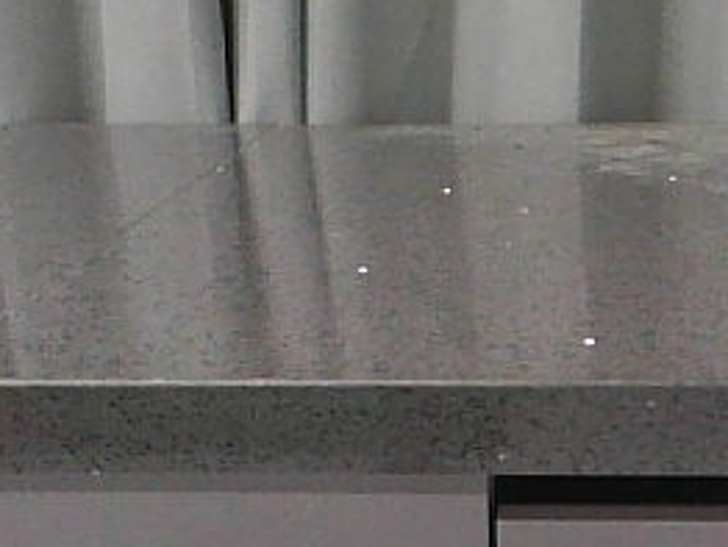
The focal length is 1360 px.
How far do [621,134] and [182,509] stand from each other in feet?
1.832

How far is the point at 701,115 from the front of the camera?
1.072 metres

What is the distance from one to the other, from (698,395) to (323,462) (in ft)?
0.492

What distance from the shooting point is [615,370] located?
1.755 ft

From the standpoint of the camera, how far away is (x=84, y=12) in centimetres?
114.0

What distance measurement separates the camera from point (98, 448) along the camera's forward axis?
1.827 ft

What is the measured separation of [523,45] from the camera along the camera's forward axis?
1.096 meters

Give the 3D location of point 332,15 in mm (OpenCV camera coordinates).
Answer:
(-24, -201, 1086)

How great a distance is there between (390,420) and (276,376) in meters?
0.049

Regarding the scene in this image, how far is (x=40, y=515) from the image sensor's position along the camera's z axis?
580mm

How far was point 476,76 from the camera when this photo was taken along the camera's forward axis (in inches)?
43.89

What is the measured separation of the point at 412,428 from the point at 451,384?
2.4 cm

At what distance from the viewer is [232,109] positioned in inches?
45.24

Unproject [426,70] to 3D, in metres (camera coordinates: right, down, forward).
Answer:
(0.051, -0.163, 1.109)

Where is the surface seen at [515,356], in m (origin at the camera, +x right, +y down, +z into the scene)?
(0.062, 0.034, 0.556)

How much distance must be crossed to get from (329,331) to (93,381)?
0.338 ft

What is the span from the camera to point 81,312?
2.112ft

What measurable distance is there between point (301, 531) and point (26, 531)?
0.370 ft
